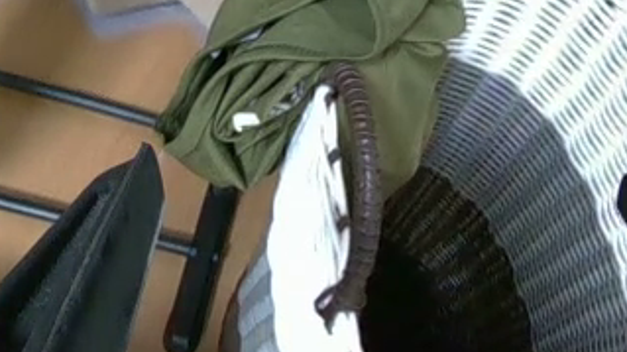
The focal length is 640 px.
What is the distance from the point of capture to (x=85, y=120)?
83.0cm

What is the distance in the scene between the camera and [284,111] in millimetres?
387

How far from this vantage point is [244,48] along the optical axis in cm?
38.3

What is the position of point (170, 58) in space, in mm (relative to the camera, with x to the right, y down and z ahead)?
(-193, -159, 891)

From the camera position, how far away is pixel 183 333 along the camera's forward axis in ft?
2.45

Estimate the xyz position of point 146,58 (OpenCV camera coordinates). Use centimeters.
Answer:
(-22.3, -15.8, 88.4)

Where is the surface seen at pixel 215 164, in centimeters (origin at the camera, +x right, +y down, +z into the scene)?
(-6.4, -0.7, 43.2)

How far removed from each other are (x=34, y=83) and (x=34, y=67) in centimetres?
2.7

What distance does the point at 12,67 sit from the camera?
2.748 feet

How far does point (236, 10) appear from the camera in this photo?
15.81 inches

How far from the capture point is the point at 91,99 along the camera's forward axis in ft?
2.75

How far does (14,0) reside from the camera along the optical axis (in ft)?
2.86

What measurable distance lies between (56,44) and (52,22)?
3.5 cm

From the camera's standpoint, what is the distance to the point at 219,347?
75.1 cm
